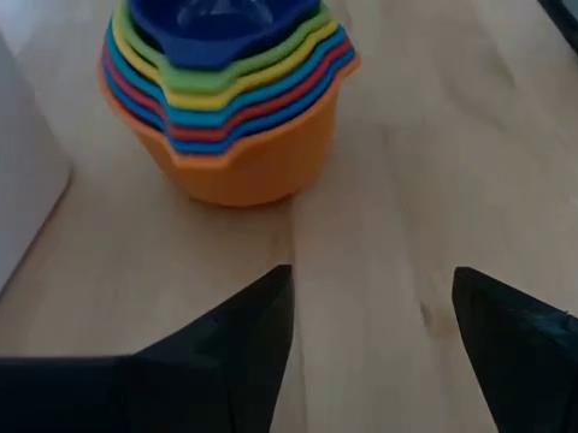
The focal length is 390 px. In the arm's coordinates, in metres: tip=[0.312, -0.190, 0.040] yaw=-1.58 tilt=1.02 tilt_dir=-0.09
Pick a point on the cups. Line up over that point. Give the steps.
Cups: at (225, 102)
Spot straight below the gripper: (362, 338)
Offset right in the picture ≈ -0.050 m
Offset up in the picture ≈ 0.050 m
Picture right, in the arm's axes = (cos(yaw), sin(yaw)) = (cos(-1.58), sin(-1.58)) = (-0.009, -1.000)
Picture up, in the arm's axes = (-sin(yaw), cos(yaw)) = (1.000, -0.009)
Move = offset right * picture right + offset up * picture up = -0.050 * (-0.009, -1.000) + 0.050 * (1.000, -0.009) = (0.050, 0.050) m
Target = tip + move = (0.312, -0.190) + (0.050, 0.050) = (0.362, -0.140) m
Length of the move = sqrt(0.050^2 + 0.050^2) = 0.071 m
Already lined up (within 0.02 m)? 0.071 >= 0.02, so no
